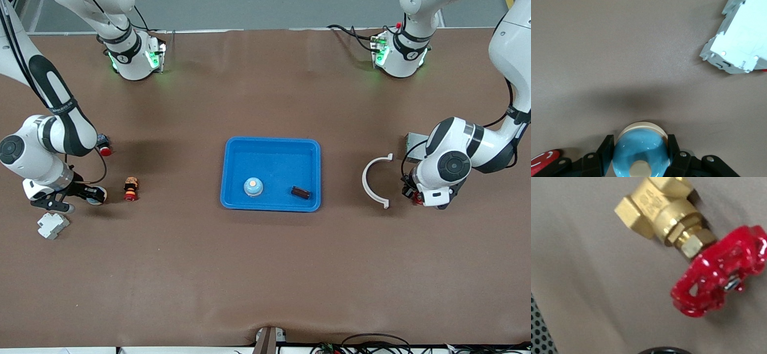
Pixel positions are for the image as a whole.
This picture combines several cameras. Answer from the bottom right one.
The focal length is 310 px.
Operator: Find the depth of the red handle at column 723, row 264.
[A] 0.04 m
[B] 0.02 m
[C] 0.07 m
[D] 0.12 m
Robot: D
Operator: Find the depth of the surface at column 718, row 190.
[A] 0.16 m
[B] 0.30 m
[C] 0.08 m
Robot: A
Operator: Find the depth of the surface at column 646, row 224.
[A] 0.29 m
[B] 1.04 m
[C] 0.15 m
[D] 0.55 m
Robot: C
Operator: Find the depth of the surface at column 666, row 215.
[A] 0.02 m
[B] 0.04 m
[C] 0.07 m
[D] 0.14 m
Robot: D
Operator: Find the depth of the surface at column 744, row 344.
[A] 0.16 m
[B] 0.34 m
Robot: A
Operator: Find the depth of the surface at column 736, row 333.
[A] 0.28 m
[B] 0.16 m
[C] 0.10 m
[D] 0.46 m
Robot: B
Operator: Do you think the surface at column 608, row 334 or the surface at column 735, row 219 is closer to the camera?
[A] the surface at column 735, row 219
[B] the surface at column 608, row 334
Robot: A
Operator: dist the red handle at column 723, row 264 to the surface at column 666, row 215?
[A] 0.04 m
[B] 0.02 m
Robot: A
